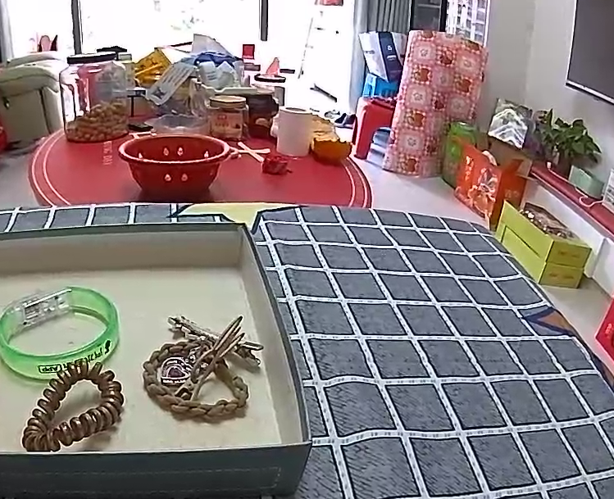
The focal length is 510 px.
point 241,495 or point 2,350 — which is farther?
point 2,350

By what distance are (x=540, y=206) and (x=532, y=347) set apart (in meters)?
1.932

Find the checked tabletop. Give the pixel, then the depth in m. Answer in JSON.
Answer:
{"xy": [420, 396], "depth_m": 0.285}

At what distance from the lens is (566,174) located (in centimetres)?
213.1

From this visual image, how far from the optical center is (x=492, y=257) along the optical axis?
47.8 cm

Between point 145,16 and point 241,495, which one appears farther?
point 145,16

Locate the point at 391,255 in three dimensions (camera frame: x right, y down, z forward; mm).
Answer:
(75, 3, 444)

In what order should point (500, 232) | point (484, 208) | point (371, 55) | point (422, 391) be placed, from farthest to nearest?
1. point (371, 55)
2. point (484, 208)
3. point (500, 232)
4. point (422, 391)

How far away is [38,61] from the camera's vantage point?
233.6 cm

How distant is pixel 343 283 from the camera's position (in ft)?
1.264

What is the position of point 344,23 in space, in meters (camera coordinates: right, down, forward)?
(0.371, -1.659, 3.450)

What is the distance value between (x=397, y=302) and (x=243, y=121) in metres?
0.862

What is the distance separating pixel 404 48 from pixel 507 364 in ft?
9.849

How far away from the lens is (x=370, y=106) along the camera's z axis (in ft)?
8.909

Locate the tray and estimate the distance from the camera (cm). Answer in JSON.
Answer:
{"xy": [27, 469], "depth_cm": 16.3}

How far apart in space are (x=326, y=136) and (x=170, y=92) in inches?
16.11

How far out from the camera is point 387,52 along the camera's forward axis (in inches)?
116.07

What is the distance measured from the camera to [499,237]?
203.8cm

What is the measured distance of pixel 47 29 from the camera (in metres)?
3.976
